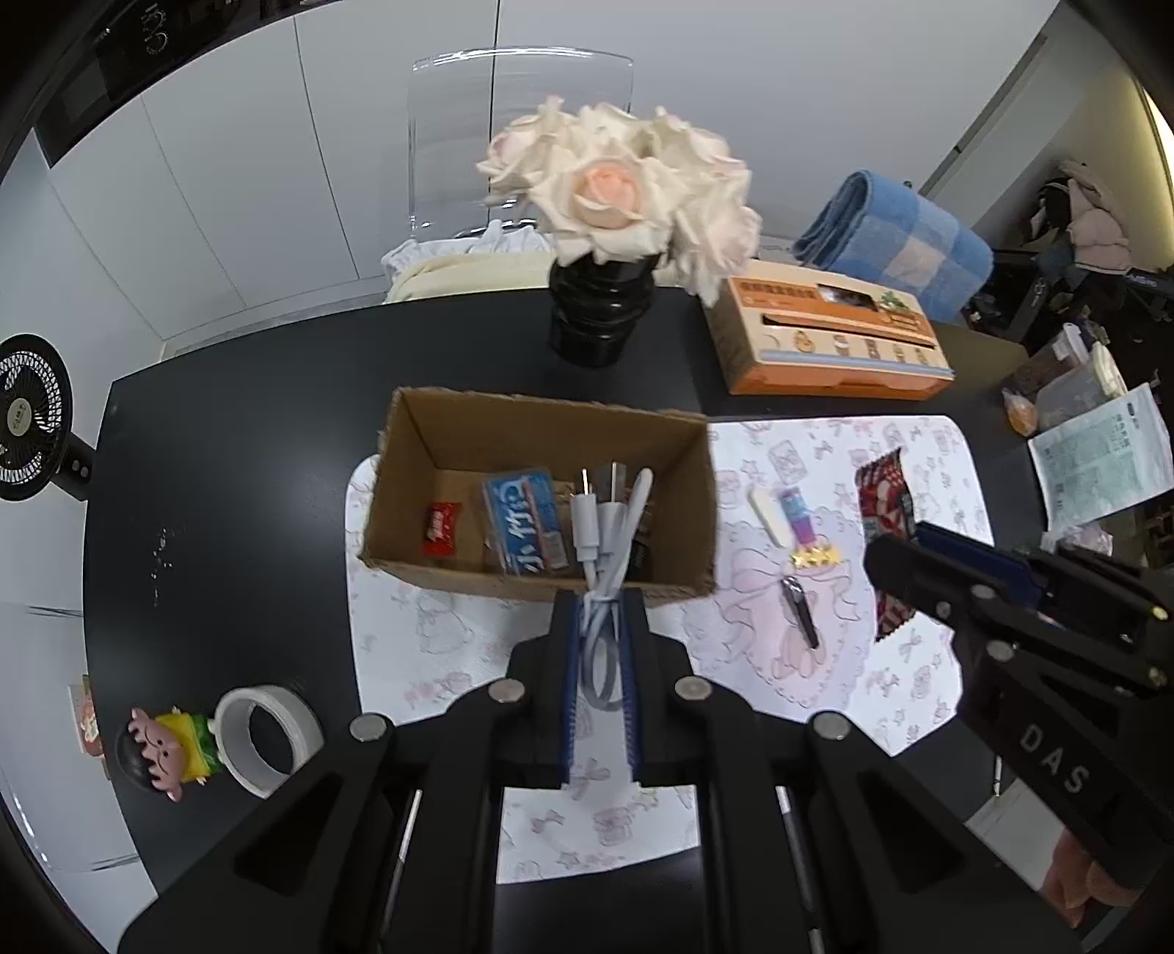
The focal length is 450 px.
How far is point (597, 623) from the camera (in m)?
0.122
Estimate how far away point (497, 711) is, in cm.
7.3
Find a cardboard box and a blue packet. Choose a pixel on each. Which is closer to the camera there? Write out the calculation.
Cardboard box: at (789, 329), depth ≈ 40.4 cm
Blue packet: at (519, 501), depth ≈ 32.7 cm
Comparison: 32.7 < 40.4
Closer: blue packet
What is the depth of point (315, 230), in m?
0.919
